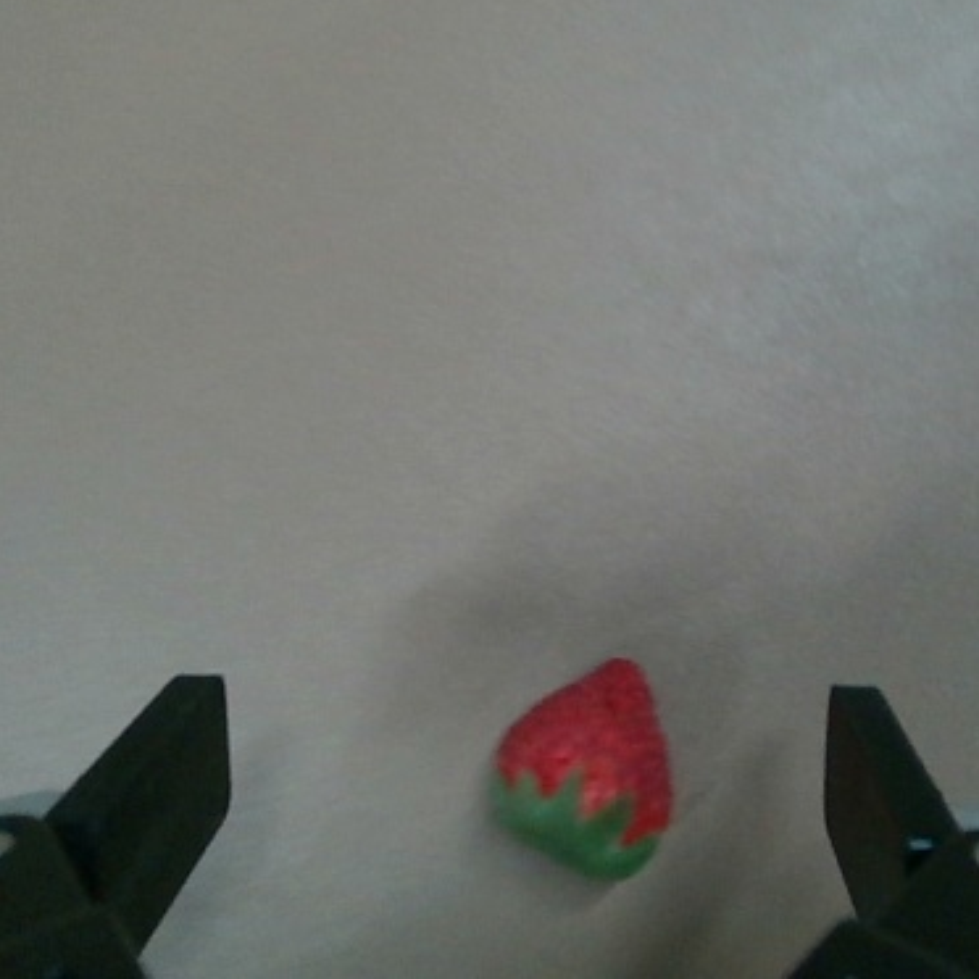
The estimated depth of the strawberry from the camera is 18 centimetres.
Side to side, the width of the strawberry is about 3 centimetres.
